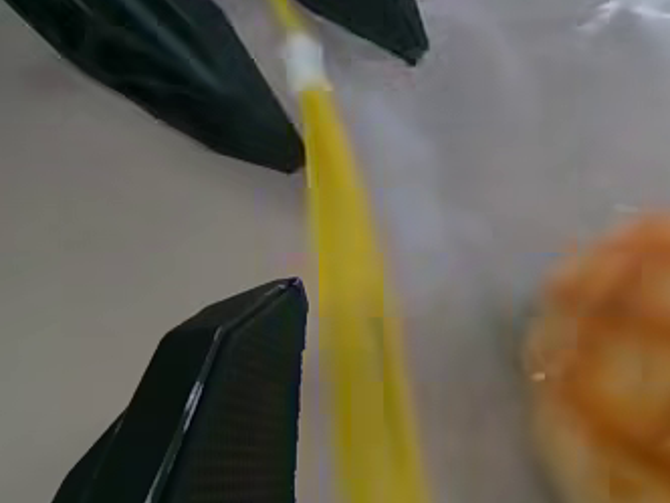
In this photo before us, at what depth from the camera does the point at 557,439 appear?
0.544 feet

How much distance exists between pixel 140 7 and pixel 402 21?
8.5 cm

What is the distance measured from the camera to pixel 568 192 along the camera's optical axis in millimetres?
202

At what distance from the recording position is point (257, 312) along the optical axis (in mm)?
87

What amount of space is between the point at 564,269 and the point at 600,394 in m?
0.04

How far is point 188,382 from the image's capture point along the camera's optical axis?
0.239ft

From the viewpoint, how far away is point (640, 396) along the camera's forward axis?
0.17 m

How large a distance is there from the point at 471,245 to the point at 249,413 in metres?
0.12

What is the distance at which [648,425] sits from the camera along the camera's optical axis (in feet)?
0.53

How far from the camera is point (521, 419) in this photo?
6.75 inches

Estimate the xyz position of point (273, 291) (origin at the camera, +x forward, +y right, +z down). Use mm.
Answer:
(96, -7, 5)

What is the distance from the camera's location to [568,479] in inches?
6.38

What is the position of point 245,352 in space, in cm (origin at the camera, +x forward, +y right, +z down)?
(8.1, -0.9, 1.0)

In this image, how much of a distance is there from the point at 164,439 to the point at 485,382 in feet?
0.38

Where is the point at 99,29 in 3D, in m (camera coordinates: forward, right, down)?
(0.143, -0.041, -0.039)

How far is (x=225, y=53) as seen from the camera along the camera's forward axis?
143 mm
